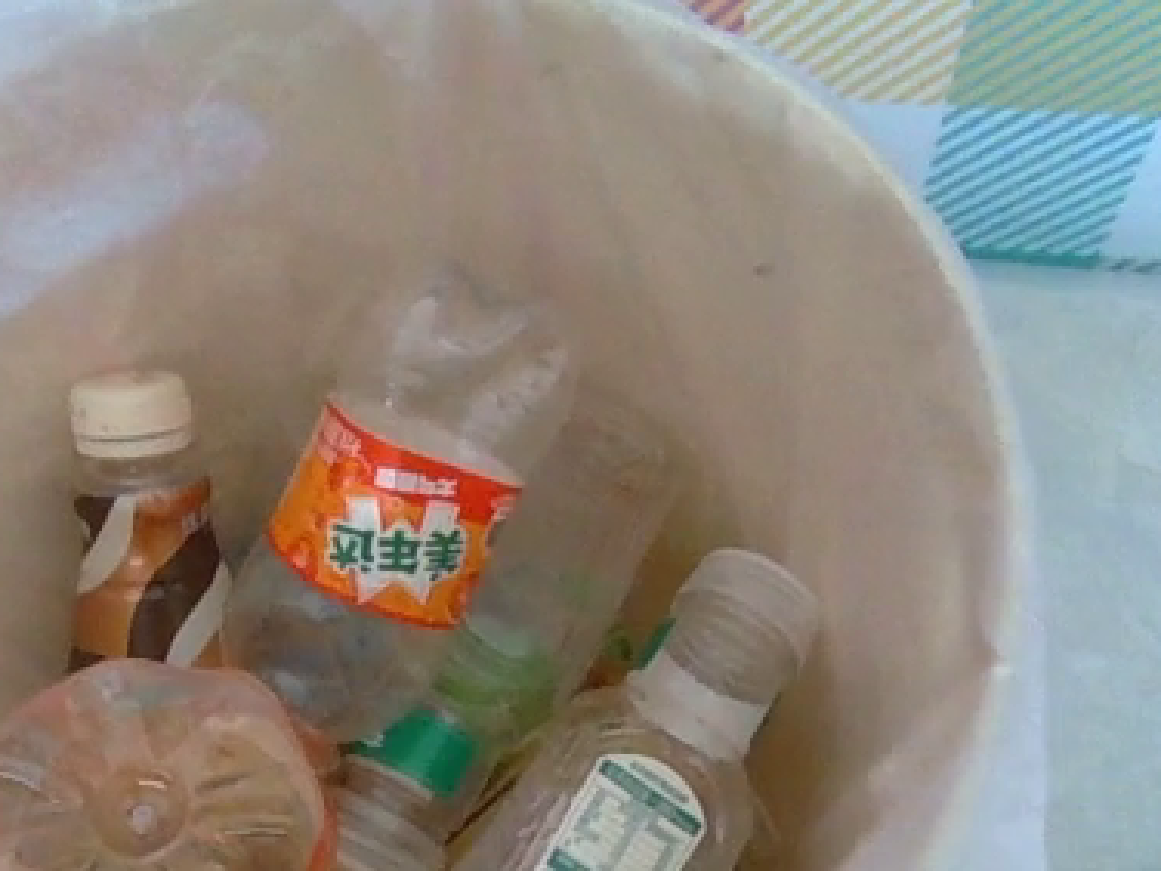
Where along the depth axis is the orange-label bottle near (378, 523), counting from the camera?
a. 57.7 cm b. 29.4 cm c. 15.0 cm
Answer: b
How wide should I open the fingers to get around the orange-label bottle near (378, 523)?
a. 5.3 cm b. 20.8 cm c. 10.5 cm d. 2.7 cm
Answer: a
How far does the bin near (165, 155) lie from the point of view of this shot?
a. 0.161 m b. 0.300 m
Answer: b
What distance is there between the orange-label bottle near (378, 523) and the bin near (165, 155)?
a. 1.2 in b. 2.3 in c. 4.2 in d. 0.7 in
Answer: c
